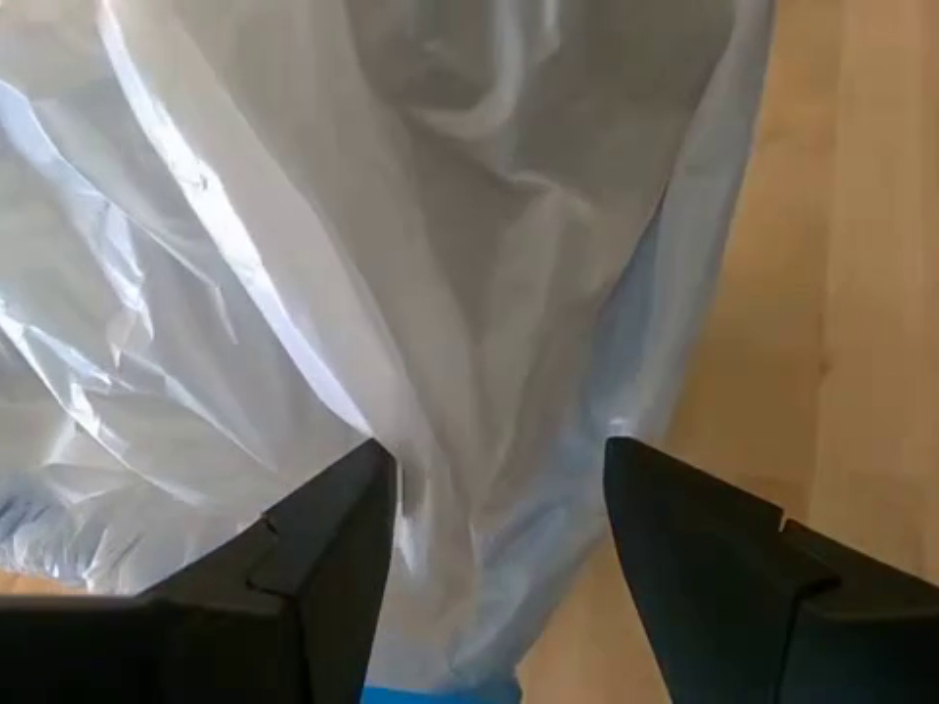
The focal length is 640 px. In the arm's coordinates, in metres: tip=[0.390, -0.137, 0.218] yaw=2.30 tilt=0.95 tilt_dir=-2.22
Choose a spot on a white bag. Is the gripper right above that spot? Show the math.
White bag: at (267, 243)
Going straight down, the gripper lands at: (594, 656)
Gap right in the image: about -0.034 m
Gap up in the image: about 0.034 m
Image right, in the arm's axes = (cos(yaw), sin(yaw)) = (cos(2.30), sin(2.30)) = (-0.666, 0.746)
Image up, in the arm's axes = (-sin(yaw), cos(yaw)) = (-0.746, -0.666)
Move = gap right * image right + gap up * image up = -0.034 * (-0.666, 0.746) + 0.034 * (-0.746, -0.666) = (-0.003, -0.048) m
Goal = tip + move = (0.390, -0.137) + (-0.003, -0.048) = (0.387, -0.185) m
Distance to move = sqrt((-0.003)^2 + (-0.048)^2) = 0.048 m
Lined up (within 0.02 m)? 0.048 >= 0.02, so no
